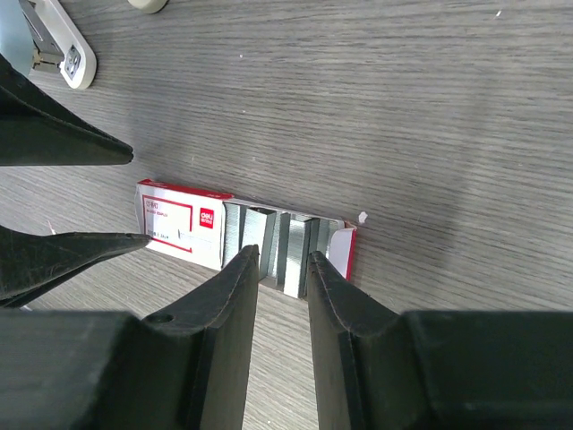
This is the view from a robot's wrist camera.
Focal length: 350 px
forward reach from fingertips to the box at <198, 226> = 3.2 centimeters
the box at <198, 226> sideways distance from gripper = 4.5 centimeters left
